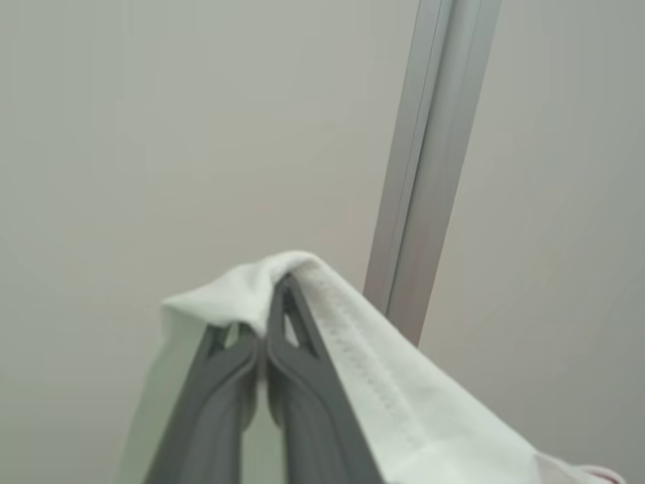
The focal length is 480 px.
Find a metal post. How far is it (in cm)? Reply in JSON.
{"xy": [441, 107], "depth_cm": 40.2}
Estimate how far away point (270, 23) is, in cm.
37.0
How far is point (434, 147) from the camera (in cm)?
41.2
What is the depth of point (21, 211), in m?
0.376
